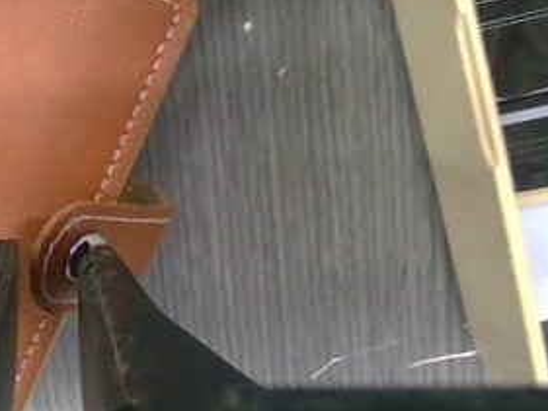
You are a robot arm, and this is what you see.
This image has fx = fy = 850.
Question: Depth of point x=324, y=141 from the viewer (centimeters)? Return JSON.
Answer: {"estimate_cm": 18.2}

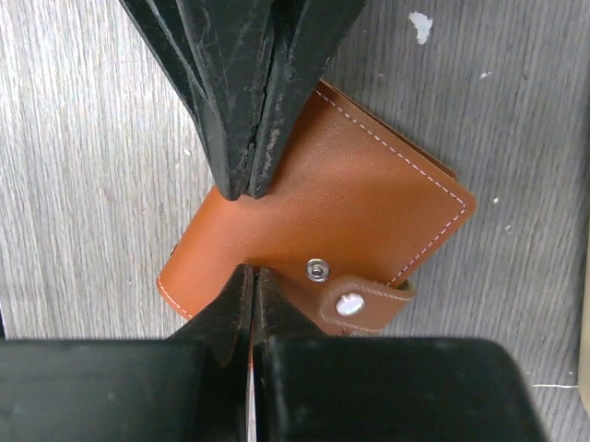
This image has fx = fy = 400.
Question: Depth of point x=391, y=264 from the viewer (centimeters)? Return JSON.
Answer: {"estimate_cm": 13.7}

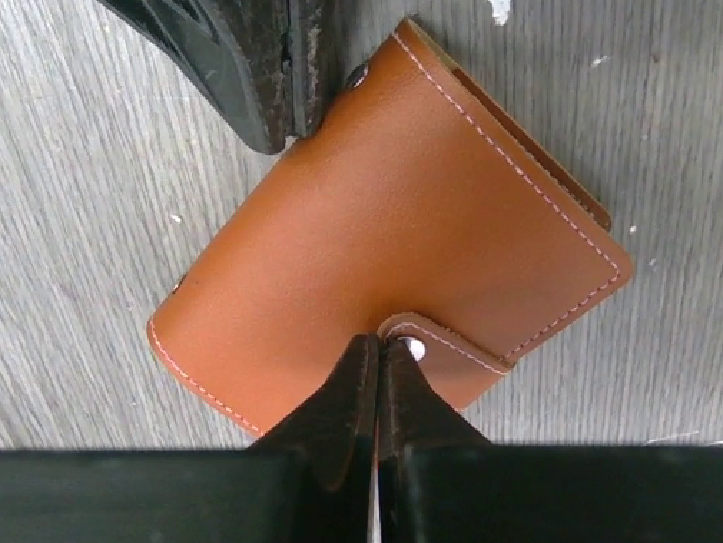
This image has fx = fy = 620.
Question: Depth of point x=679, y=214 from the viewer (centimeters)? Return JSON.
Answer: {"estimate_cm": 15.3}

